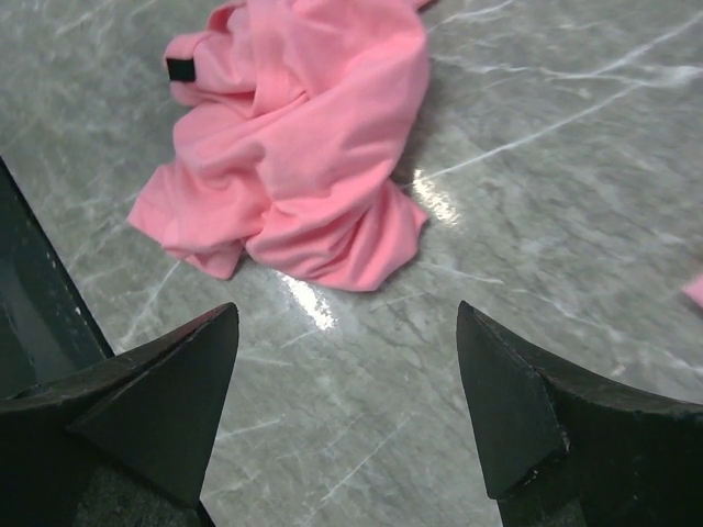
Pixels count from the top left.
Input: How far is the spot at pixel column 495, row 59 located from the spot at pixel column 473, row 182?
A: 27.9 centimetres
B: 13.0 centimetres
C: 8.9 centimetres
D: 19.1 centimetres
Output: C
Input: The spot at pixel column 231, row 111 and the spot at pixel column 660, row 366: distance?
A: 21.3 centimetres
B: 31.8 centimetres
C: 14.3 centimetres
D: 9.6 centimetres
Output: B
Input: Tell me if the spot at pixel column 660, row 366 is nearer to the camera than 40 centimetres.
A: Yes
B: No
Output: A
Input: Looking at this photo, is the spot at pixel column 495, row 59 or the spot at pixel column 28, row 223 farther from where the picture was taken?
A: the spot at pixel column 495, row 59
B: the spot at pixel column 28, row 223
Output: B
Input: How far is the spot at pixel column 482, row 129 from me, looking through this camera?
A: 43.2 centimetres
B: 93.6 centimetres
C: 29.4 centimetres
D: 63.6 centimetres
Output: C
